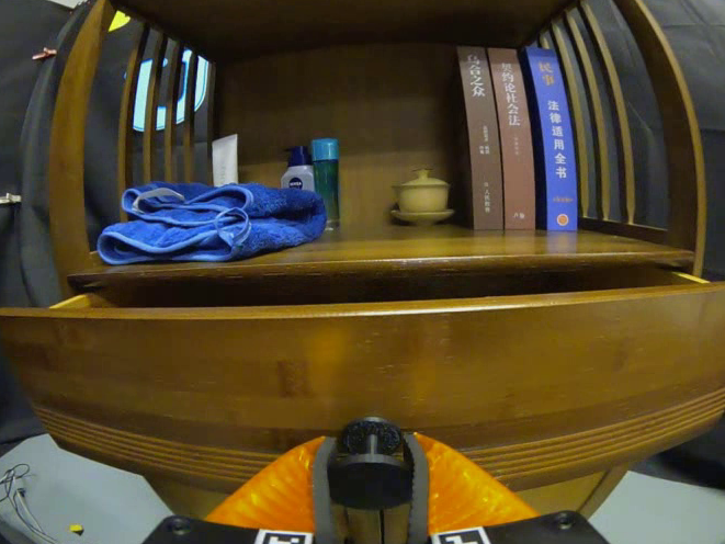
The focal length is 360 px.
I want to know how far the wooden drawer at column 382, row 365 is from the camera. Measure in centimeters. 15.1cm
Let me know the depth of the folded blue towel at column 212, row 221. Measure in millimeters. 269mm
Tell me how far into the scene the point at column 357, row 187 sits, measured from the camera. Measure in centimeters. 54.4cm
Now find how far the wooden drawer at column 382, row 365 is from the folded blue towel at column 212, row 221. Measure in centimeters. 19.9cm
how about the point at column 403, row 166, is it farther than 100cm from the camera No
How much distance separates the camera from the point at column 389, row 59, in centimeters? 49.7cm
